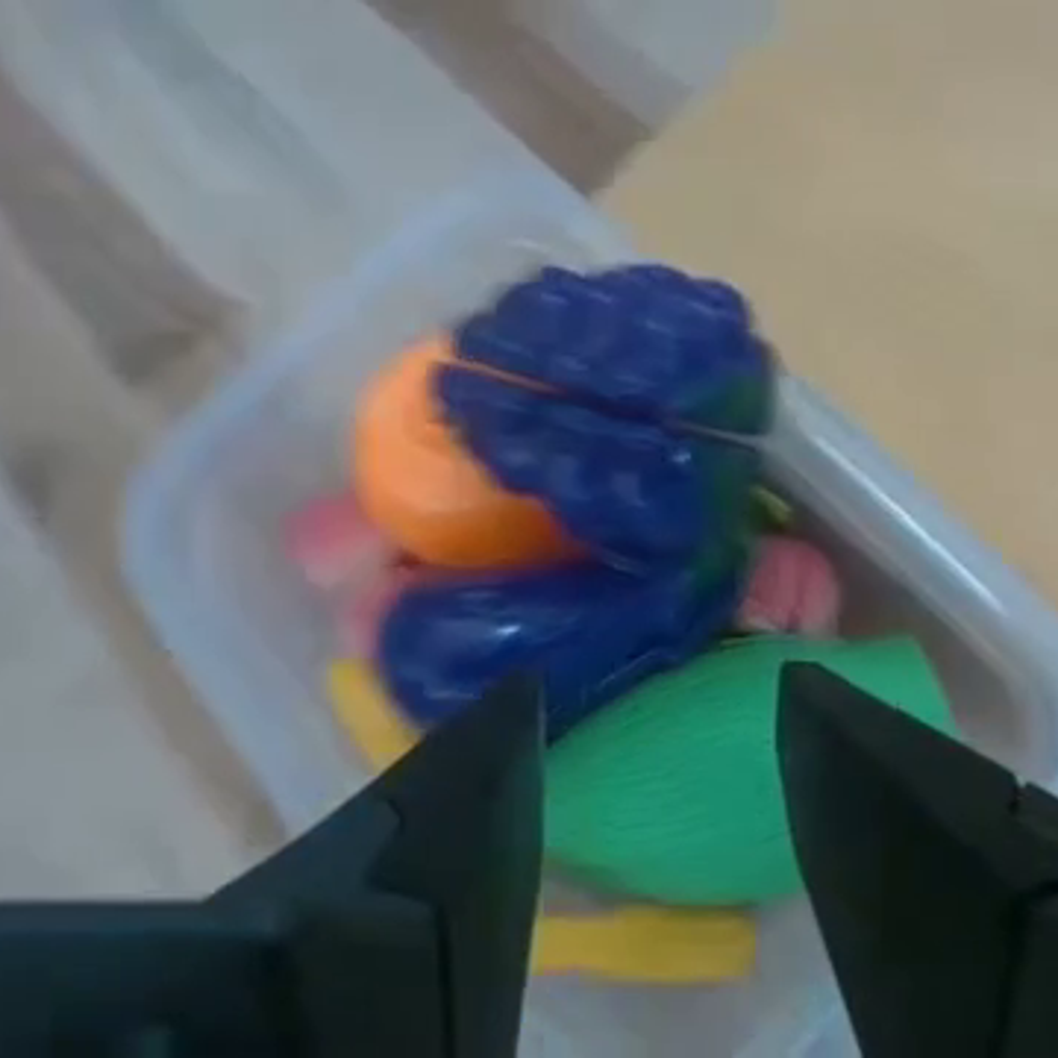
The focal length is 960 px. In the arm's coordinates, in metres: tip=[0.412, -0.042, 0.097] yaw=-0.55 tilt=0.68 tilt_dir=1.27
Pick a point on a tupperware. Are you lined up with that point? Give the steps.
Tupperware: at (257, 454)
Spot straight below the gripper: (702, 744)
Gap right in the image ≈ -0.091 m
Gap up in the image ≈ 0.061 m
Image right, in the arm's axes = (cos(yaw), sin(yaw)) = (cos(-0.55), sin(-0.55)) = (0.853, -0.523)
Image up, in the arm's axes = (-sin(yaw), cos(yaw)) = (0.523, 0.853)
Move = gap right × image right + gap up × image up = -0.091 × (0.853, -0.523) + 0.061 × (0.523, 0.853) = (-0.046, 0.100) m
Goal = tip + move = (0.412, -0.042) + (-0.046, 0.100) = (0.366, 0.058) m
Distance to move = √((-0.046)² + 0.100²) = 0.110 m
Lined up (within 0.02 m)? 0.110 ≥ 0.02, so no
